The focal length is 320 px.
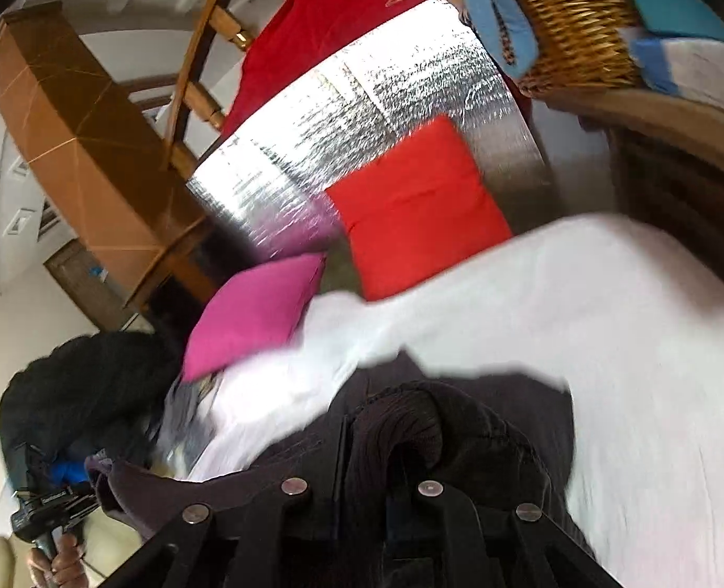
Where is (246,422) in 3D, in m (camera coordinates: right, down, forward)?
(-0.279, 0.304, 0.693)

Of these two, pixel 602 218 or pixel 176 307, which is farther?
pixel 176 307

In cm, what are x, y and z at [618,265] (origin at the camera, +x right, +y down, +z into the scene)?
(38.6, -5.9, 37.2)

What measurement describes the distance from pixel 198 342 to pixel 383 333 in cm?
45.8

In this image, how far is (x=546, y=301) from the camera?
0.416 metres

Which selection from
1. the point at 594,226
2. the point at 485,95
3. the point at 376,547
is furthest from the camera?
the point at 485,95

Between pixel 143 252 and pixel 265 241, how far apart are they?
431 millimetres

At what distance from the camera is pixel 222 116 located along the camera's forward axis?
877 mm

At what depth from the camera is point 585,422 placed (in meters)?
0.251

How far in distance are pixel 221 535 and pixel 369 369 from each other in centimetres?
47.1

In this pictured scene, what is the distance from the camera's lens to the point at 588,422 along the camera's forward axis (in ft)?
0.818

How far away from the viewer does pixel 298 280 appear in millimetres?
786

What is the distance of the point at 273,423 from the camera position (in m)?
0.596

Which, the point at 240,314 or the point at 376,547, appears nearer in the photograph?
the point at 376,547

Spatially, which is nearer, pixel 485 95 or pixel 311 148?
pixel 485 95

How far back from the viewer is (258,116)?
795 mm

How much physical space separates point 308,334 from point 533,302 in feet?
1.470

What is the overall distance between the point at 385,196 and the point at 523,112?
0.442 m

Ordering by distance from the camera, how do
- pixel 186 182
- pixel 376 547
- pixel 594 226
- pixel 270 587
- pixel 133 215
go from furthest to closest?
pixel 186 182 > pixel 133 215 > pixel 594 226 > pixel 376 547 > pixel 270 587

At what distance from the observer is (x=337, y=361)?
624 millimetres

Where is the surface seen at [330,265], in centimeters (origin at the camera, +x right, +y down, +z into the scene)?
(-9.8, -9.0, 99.5)

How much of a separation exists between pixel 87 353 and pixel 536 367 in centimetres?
109.3

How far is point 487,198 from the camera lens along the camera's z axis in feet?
2.218
